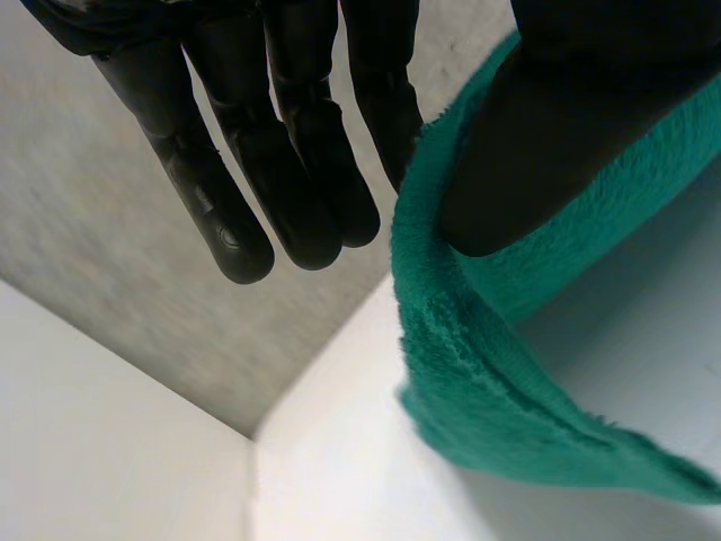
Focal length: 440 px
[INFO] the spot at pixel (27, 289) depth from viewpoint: 62.3cm
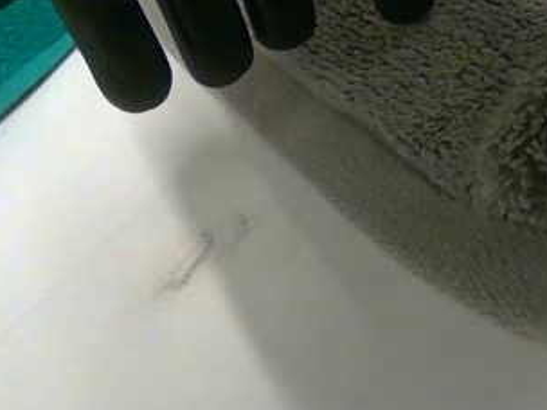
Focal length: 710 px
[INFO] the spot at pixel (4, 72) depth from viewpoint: 26.0cm
